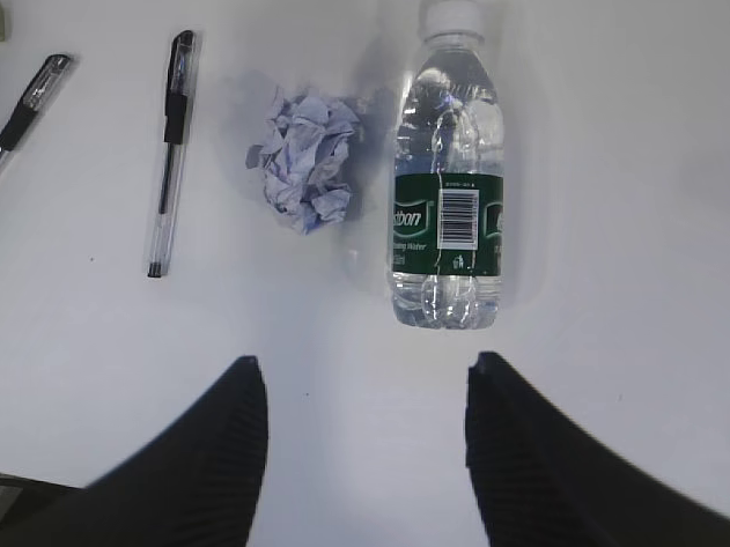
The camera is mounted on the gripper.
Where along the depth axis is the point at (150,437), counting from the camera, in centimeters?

The camera is 36.7 cm from the point at (150,437).

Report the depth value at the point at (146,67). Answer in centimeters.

35.1 cm from the camera.

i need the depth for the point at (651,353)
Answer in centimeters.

Roughly 35.3 cm.

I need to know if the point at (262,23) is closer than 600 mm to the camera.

Yes

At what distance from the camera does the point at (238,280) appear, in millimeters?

The camera is 358 mm from the point at (238,280).

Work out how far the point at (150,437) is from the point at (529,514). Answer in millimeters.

I get 332 mm.

